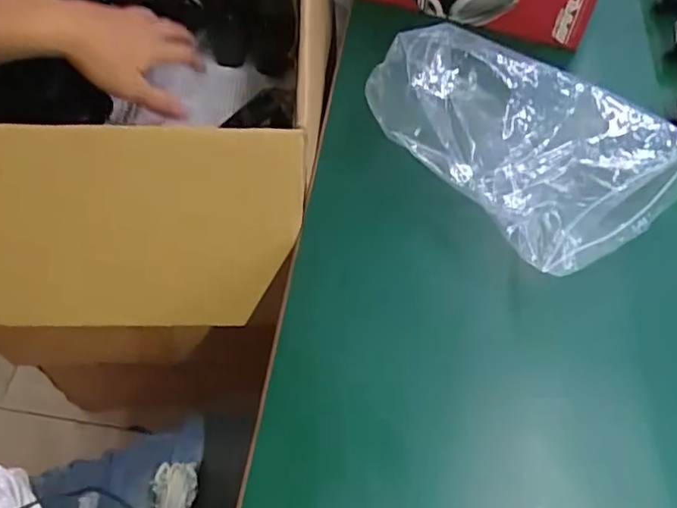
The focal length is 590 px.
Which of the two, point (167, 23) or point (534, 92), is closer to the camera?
point (534, 92)

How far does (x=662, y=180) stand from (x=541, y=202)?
86mm

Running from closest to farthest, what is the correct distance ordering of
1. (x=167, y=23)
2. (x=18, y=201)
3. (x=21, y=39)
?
(x=18, y=201)
(x=21, y=39)
(x=167, y=23)

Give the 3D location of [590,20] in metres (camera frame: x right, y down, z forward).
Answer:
(0.238, -0.220, 0.582)

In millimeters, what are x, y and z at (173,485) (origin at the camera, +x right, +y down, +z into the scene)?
(-127, 177, 433)

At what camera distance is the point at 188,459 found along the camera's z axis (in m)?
0.448

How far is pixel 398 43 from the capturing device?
1.580 ft

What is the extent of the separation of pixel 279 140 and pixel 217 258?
103mm

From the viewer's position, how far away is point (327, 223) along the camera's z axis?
53.0cm

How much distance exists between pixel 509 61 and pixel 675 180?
0.502 ft

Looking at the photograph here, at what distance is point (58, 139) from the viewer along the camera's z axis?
382mm

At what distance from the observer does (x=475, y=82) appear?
0.538 m

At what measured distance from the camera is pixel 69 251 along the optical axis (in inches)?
16.87

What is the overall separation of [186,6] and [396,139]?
1.052 feet

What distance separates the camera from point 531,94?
0.464 m

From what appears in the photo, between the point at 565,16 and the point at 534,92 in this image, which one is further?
the point at 565,16

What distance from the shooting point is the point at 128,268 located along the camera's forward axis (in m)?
0.437

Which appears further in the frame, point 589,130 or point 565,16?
point 565,16

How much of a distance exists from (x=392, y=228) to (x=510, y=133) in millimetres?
118

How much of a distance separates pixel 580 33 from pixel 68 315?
54.5 centimetres

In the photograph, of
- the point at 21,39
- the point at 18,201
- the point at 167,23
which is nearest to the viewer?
the point at 18,201

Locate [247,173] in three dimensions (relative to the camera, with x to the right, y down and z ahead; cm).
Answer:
(-5.8, -5.1, 37.9)

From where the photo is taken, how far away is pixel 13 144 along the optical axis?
1.262 ft
